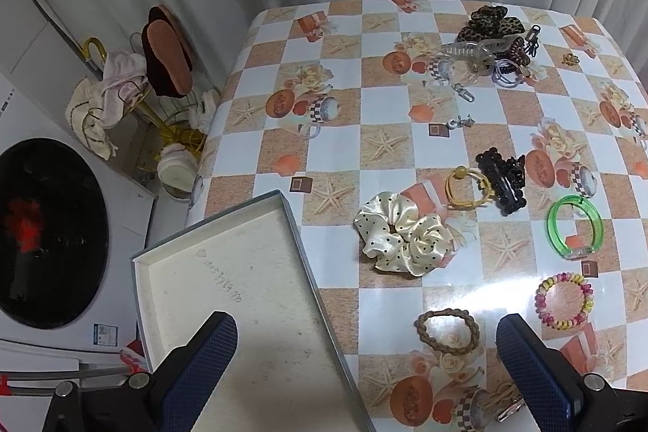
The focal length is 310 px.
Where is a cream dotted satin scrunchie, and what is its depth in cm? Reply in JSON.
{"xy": [410, 243], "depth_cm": 29.1}
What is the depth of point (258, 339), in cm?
28.9
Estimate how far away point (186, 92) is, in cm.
68.5
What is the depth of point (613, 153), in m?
0.334
